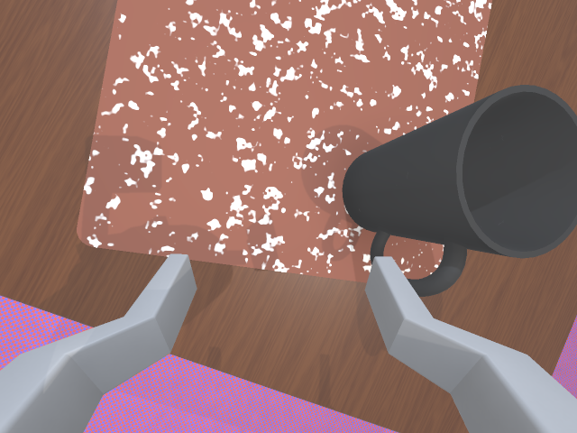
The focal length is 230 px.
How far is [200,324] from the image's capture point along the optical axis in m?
0.188

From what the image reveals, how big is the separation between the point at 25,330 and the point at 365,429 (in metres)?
1.591

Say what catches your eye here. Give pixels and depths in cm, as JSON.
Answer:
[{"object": "mug", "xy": [497, 181], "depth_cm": 14.9}]

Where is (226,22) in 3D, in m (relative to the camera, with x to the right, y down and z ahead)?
(-0.049, -0.154, 0.183)

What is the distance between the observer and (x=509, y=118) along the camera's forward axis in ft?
0.405

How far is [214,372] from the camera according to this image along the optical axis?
3.403 ft

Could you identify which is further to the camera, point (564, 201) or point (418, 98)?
point (418, 98)

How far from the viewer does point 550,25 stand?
245mm

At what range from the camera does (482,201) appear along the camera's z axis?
0.512 ft

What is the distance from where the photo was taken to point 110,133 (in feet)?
0.559

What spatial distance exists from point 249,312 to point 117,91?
19.8 centimetres

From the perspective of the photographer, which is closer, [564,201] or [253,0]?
[564,201]

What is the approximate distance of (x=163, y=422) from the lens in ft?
3.293

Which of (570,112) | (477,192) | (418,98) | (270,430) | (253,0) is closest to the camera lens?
(570,112)

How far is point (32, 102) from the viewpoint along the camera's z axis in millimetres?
161

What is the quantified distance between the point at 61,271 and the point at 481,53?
0.415m

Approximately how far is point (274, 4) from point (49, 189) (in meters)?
0.223

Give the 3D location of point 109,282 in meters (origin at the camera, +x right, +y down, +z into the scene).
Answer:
(-0.135, 0.050, 0.174)
